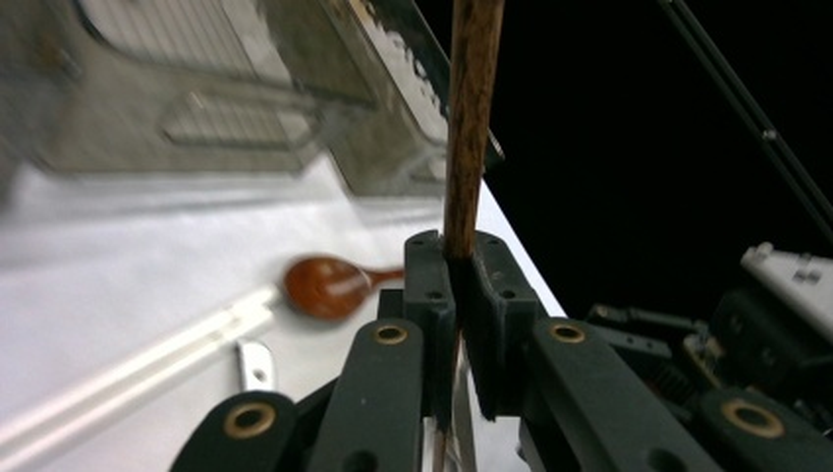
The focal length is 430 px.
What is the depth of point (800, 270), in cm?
19.1
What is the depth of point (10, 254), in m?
0.155
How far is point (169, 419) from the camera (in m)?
0.166
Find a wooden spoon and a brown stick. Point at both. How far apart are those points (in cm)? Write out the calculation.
Wooden spoon: at (329, 286), depth ≈ 23.9 cm
Brown stick: at (466, 142), depth ≈ 8.1 cm
Difference across the image ≈ 7.4 cm
Depth difference = 23.9 − 8.1 = 15.8 cm
Total distance = √(difference across the image² + depth difference²) = √(7.4² + 15.8²) = 17.4 cm
